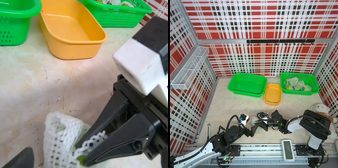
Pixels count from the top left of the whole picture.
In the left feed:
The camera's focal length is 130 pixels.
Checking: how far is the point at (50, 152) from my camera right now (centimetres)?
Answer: Approximately 15.2 centimetres
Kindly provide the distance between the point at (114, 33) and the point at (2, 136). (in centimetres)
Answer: Approximately 48.8 centimetres
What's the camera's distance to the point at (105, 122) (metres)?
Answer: Approximately 0.150 metres
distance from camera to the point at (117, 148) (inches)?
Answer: Approximately 5.3 inches
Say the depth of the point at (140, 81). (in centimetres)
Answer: Approximately 9.0 centimetres
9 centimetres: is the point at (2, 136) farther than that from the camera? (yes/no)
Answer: Yes
